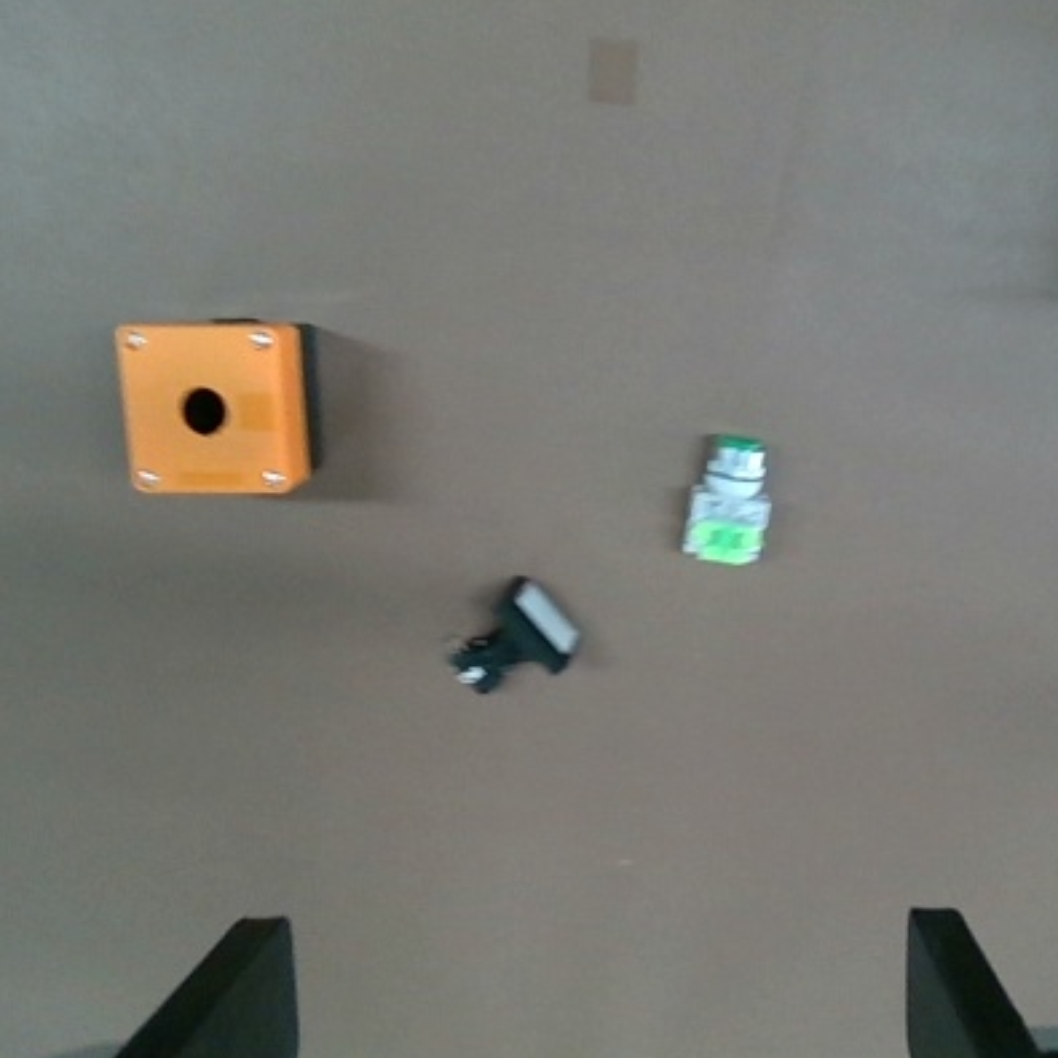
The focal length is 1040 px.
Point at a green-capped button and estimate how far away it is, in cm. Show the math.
Position in the image: (729, 499)
Opposite edges: (720, 564), (741, 437)
Span in the image = sqrt((741 - 720)^2 + (564 - 437)^2) = 129 px
True span ≈ 6.6 cm
Depth = focal length * true span / span in the image = 1040 * 6.6 / 129 = 53.2 cm
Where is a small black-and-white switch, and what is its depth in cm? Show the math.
Position in the image: (520, 638)
Opposite edges: (483, 692), (556, 603)
Span in the image = sqrt((556 - 483)^2 + (692 - 603)^2) = 115 px
True span ≈ 6.5 cm
Depth = focal length * true span / span in the image = 1040 * 6.5 / 115 = 58.8 cm
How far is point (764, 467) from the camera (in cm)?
55.7
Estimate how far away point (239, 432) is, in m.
0.479
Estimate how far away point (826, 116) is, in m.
0.514
